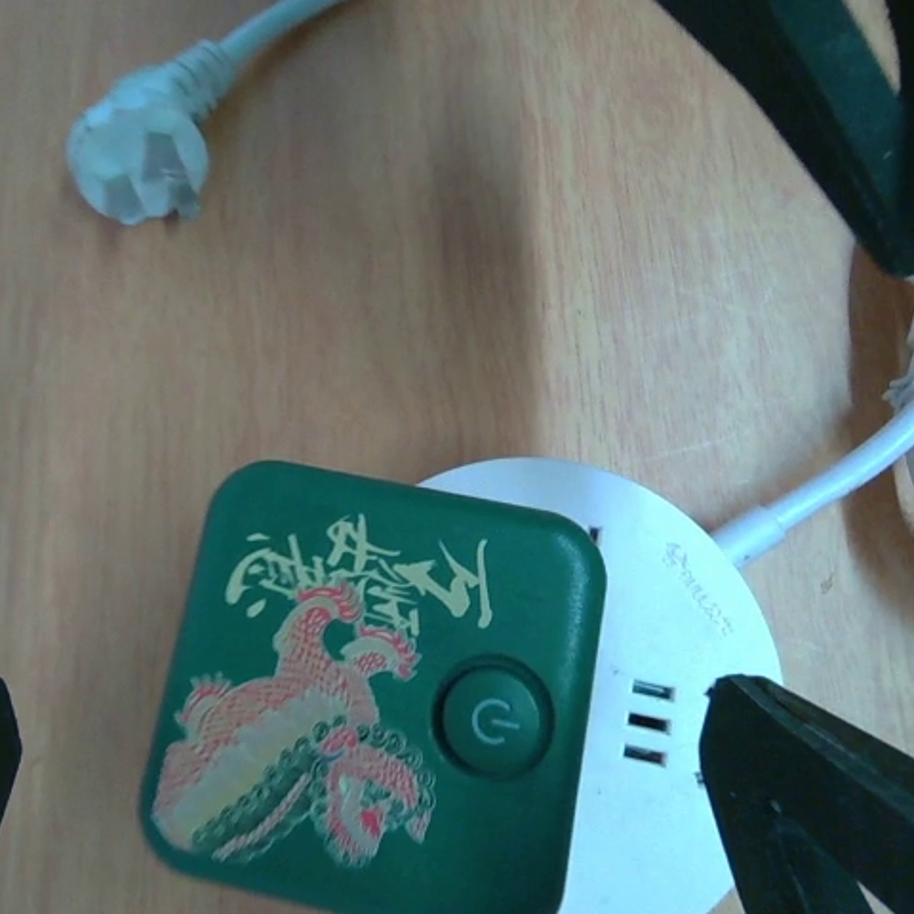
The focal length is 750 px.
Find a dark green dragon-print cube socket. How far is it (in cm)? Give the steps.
Pixel: (372, 732)
Opposite edges: (173, 661), (583, 738)
Size in the image = sqrt((583 - 173)^2 + (738 - 661)^2) = 417 px
Real size ≈ 5.5 cm
Depth = focal length * real size / size in the image = 750 * 5.5 / 417 = 9.9 cm
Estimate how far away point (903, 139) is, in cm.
9.7
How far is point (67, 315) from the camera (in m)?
0.205
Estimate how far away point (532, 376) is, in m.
0.195
